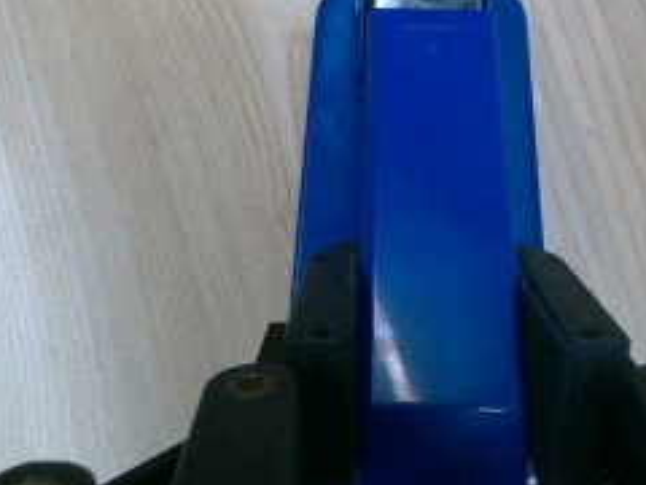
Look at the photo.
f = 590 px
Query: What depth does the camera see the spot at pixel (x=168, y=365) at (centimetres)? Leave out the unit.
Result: 14.4
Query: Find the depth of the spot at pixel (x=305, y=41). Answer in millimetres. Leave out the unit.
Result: 147
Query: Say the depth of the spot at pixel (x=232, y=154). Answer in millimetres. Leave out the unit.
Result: 147
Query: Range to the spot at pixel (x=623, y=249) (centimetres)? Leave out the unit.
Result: 13.6
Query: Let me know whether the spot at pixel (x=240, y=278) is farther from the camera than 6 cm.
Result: yes
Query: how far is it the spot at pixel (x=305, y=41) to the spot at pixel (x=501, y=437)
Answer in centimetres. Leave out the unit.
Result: 10.7
